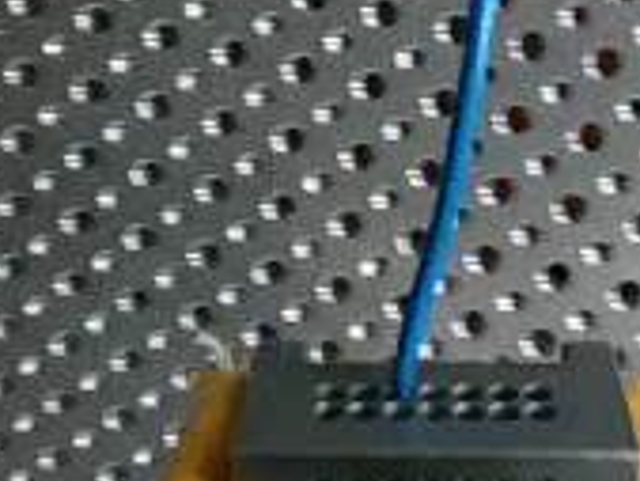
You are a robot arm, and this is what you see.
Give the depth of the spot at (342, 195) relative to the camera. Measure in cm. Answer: I'd say 32.0 cm.
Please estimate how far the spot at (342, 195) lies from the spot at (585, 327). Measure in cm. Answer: Estimated: 7.7 cm.
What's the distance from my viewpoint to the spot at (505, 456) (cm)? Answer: It's 11.1 cm away.
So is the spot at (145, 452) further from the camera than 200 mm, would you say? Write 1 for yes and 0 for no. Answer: 1
